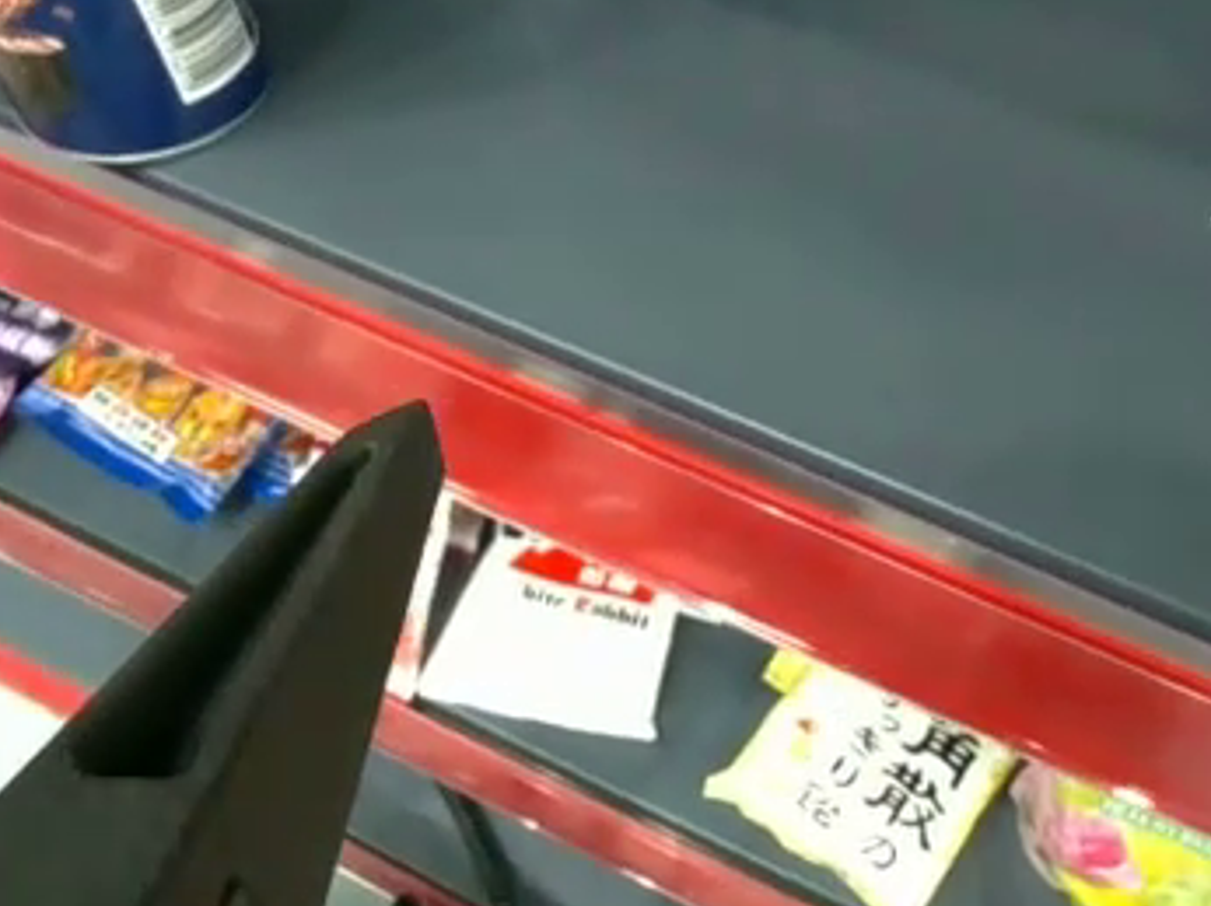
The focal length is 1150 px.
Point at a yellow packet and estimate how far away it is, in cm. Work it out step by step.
Location: (880, 788)
Endpoints: (764, 725), (960, 847)
Apparent size = √((960 − 764)² + (847 − 725)²) = 231 px
Physical size ≈ 12.1 cm
Distance from the camera = focal length × physical size / apparent size = 1150 × 12.1 / 231 = 60.2 cm
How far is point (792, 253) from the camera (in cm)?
29.0
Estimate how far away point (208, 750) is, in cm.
7.9
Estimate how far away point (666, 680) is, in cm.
66.2
